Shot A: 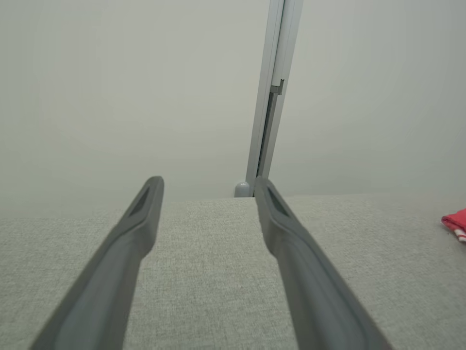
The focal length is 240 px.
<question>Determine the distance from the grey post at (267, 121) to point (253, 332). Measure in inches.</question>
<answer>Around 19.8 inches</answer>
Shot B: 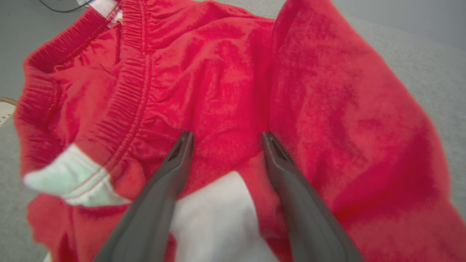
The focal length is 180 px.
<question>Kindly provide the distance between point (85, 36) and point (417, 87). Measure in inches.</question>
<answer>Around 10.4 inches</answer>
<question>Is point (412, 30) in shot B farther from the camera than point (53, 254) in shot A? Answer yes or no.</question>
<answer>No</answer>
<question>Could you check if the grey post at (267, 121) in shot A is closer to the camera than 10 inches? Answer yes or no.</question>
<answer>No</answer>
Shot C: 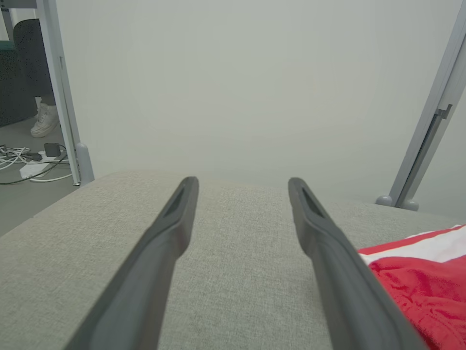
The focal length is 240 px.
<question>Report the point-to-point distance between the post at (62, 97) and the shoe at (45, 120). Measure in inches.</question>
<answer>Around 37.9 inches</answer>
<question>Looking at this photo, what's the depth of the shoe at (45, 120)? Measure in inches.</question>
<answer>Around 60.2 inches</answer>
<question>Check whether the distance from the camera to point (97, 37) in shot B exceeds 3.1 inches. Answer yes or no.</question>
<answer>Yes</answer>
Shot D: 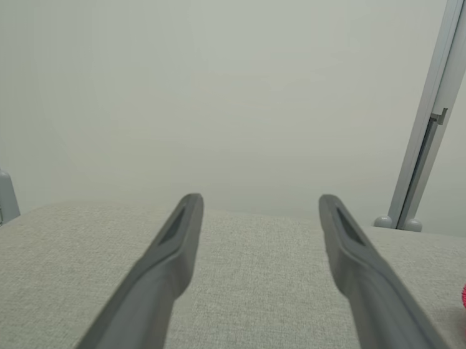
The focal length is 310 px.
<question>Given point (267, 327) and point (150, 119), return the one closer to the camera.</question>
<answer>Point (267, 327)</answer>
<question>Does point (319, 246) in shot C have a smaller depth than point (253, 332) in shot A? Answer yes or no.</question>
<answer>Yes</answer>
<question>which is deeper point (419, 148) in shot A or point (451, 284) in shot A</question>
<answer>Point (419, 148) in shot A</answer>
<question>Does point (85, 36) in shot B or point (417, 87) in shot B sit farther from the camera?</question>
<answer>Point (85, 36) in shot B</answer>
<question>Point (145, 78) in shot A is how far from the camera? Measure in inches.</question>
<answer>Around 18.5 inches</answer>
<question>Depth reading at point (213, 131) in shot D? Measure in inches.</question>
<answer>Around 27.3 inches</answer>
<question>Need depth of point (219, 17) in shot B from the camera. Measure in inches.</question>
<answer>Around 6.1 inches</answer>
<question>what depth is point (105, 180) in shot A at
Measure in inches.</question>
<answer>Around 21.4 inches</answer>
